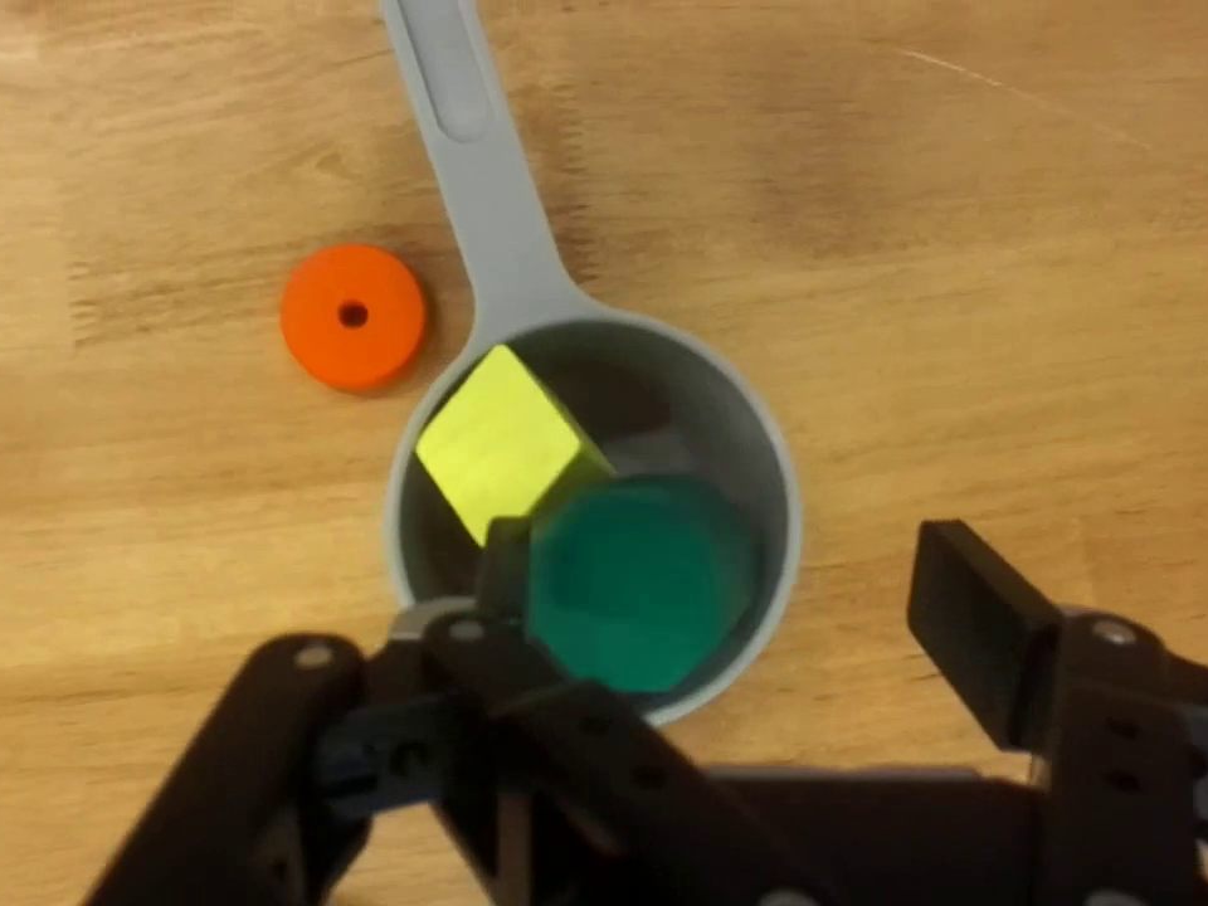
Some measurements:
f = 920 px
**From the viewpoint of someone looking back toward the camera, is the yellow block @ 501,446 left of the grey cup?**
no

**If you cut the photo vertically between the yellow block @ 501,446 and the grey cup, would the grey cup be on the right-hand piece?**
yes

